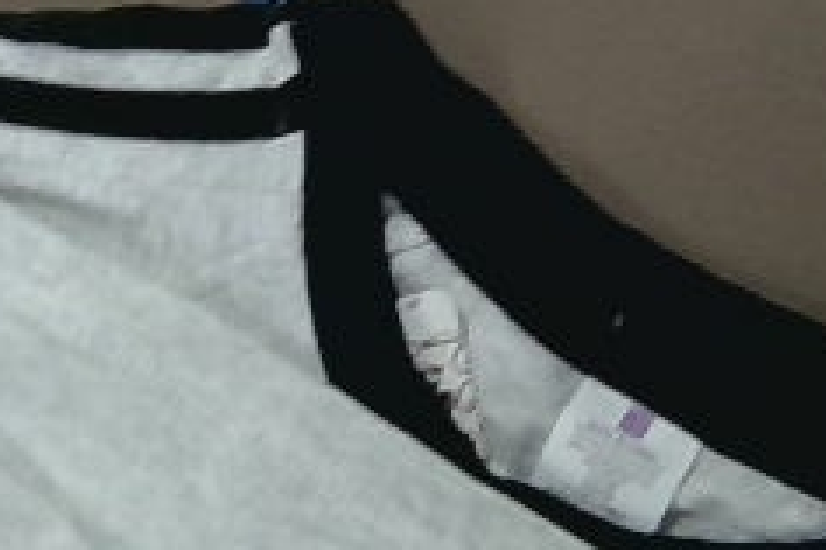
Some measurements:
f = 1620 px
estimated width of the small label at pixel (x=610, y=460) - 2.5 cm
